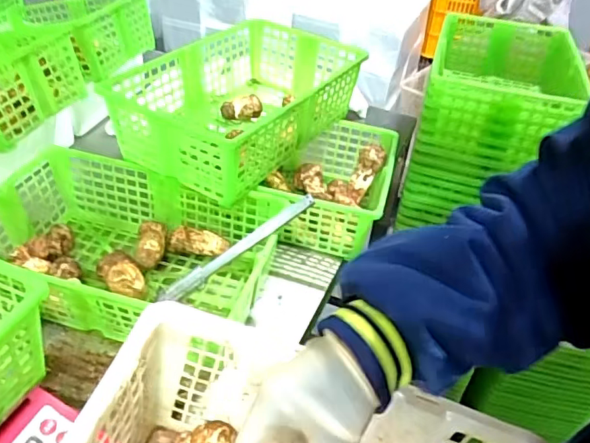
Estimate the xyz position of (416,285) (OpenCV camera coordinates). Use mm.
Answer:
(78, 41, 337)

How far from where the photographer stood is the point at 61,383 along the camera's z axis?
0.556 meters

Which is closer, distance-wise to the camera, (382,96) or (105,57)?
(105,57)

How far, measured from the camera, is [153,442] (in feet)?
1.654

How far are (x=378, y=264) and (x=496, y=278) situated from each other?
76 mm

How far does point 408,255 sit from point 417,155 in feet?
1.477

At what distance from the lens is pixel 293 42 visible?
2.611 feet

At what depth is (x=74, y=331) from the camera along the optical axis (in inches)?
23.72

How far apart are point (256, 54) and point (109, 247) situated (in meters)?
0.378

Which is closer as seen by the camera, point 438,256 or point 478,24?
point 438,256

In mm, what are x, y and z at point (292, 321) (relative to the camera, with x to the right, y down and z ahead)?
(-3, 124, 654)

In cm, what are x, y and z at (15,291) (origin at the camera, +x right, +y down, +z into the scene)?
(-21.7, 5.5, 41.0)

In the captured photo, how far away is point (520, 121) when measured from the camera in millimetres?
701

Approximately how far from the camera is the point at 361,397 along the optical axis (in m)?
0.328

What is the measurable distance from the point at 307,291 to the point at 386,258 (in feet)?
1.099

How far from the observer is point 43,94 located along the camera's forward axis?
27.74 inches

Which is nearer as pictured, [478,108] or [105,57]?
[478,108]

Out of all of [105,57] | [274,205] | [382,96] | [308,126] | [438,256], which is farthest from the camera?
[382,96]

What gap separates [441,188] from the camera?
798 millimetres

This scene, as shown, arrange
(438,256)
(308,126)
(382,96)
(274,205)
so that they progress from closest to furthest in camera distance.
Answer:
(438,256), (274,205), (308,126), (382,96)

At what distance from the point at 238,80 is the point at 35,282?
0.526 metres

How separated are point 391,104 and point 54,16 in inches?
42.25

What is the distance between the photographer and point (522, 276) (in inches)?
13.20
